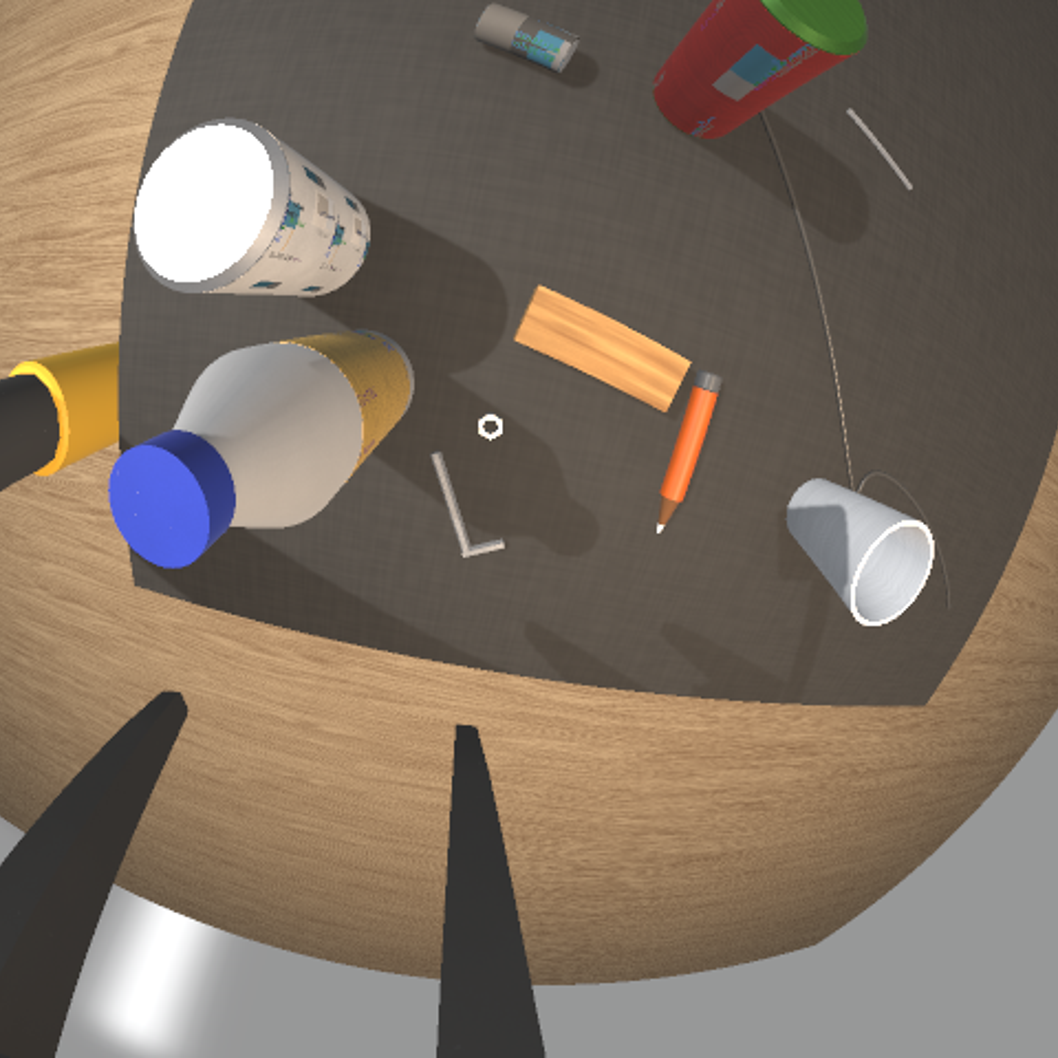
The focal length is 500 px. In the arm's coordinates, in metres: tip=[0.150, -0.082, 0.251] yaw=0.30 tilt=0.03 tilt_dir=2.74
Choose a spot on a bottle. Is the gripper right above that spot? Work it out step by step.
Bottle: at (261, 439)
Spot straight below the gripper: (409, 490)
Error right in the picture ~ -0.012 m
Error up in the picture ~ 0.072 m
Picture right, in the arm's axes = (cos(yaw), sin(yaw)) = (cos(0.30), sin(0.30)) = (0.955, 0.296)
Picture up, in the arm's axes = (-sin(yaw), cos(yaw)) = (-0.296, 0.955)
Move = error right * picture right + error up * picture up = -0.012 * (0.955, 0.296) + 0.072 * (-0.296, 0.955) = (-0.033, 0.065) m
New position = tip + move = (0.150, -0.082) + (-0.033, 0.065) = (0.117, -0.017) m
Distance to move = sqrt((-0.033)**2 + 0.065**2) = 0.073 m
Lined up (within 0.02 m)? 0.073 >= 0.02, so no
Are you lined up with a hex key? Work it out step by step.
Hex key: at (457, 514)
Spot straight below the gripper: (409, 490)
Error right in the picture ~ 0.030 m
Error up in the picture ~ -0.012 m
Picture right, in the arm's axes = (cos(yaw), sin(yaw)) = (cos(0.30), sin(0.30)) = (0.955, 0.296)
Picture up, in the arm's axes = (-sin(yaw), cos(yaw)) = (-0.296, 0.955)
Move = error right * picture right + error up * picture up = 0.030 * (0.955, 0.296) + (-0.012) * (-0.296, 0.955) = (0.032, -0.003) m
New position = tip + move = (0.150, -0.082) + (0.032, -0.003) = (0.182, -0.085) m
Distance to move = sqrt(0.032**2 + (-0.003)**2) = 0.032 m
Lined up (within 0.02 m)? 0.032 >= 0.02, so no
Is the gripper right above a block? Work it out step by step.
Block: at (600, 347)
Spot straight below the gripper: (409, 490)
Error right in the picture ~ 0.101 m
Error up in the picture ~ 0.091 m
Picture right, in the arm's axes = (cos(yaw), sin(yaw)) = (cos(0.30), sin(0.30)) = (0.955, 0.296)
Picture up, in the arm's axes = (-sin(yaw), cos(yaw)) = (-0.296, 0.955)
Move = error right * picture right + error up * picture up = 0.101 * (0.955, 0.296) + 0.091 * (-0.296, 0.955) = (0.070, 0.117) m
New position = tip + move = (0.150, -0.082) + (0.070, 0.117) = (0.220, 0.035) m
Distance to move = sqrt(0.070**2 + 0.117**2) = 0.136 m
Lined up (within 0.02 m)? 0.136 >= 0.02, so no
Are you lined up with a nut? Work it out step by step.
Nut: at (497, 430)
Spot straight below the gripper: (409, 490)
Error right in the picture ~ 0.051 m
Error up in the picture ~ 0.040 m
Picture right, in the arm's axes = (cos(yaw), sin(yaw)) = (cos(0.30), sin(0.30)) = (0.955, 0.296)
Picture up, in the arm's axes = (-sin(yaw), cos(yaw)) = (-0.296, 0.955)
Move = error right * picture right + error up * picture up = 0.051 * (0.955, 0.296) + 0.040 * (-0.296, 0.955) = (0.037, 0.053) m
New position = tip + move = (0.150, -0.082) + (0.037, 0.053) = (0.187, -0.029) m
Distance to move = sqrt(0.037**2 + 0.053**2) = 0.065 m
Lined up (within 0.02 m)? 0.065 >= 0.02, so no
